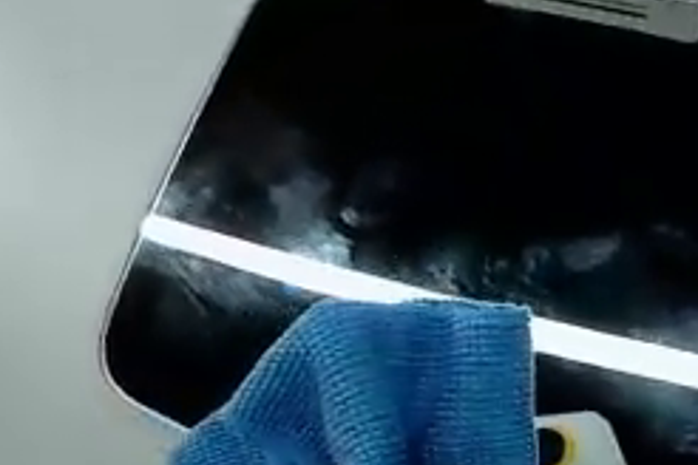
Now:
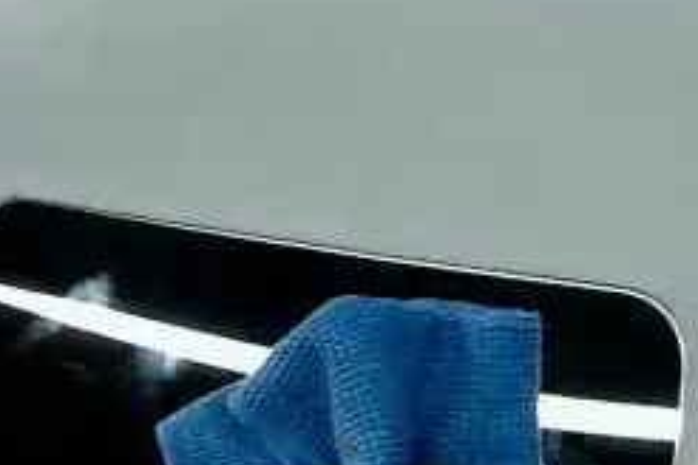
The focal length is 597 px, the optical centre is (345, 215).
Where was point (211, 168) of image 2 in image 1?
out of view
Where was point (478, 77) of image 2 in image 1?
out of view
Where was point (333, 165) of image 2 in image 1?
out of view
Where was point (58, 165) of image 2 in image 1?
out of view
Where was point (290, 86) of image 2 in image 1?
out of view
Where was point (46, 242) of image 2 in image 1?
out of view
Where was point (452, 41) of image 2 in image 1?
out of view
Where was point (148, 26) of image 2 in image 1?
out of view
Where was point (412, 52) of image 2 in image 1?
out of view
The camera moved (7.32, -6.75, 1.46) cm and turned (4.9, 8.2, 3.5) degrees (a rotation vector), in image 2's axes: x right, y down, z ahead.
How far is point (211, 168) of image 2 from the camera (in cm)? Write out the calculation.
Match in image 1: out of view, so can't triangulate
Depth by eye ≈ 18.7 cm
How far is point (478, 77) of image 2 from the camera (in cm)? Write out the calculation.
Match in image 1: out of view, so can't triangulate
Depth by eye ≈ 18.3 cm
